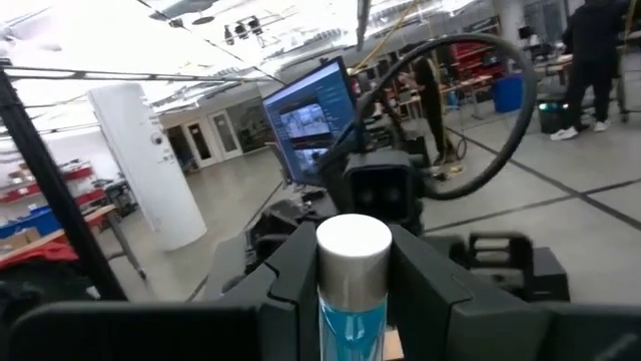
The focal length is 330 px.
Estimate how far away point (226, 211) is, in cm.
513.0
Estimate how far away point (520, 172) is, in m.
3.525
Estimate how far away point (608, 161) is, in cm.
313.4
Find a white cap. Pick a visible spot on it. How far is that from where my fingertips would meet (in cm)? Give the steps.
Where the fingertips would meet: pixel (352, 236), depth ≈ 10.9 cm
White cap: pixel (353, 235), depth ≈ 9.3 cm
Ahead = object depth − fingertip depth = 9.3 − 10.9 = -1.6 cm
Right of the fingertips ≈ -0.1 cm
Down from the fingertips ≈ -0.3 cm
Straight-line distance = √(ahead² + right² + down²) = √((-1.6)² + (-0.1)² + (-0.3)²) = 1.6 cm
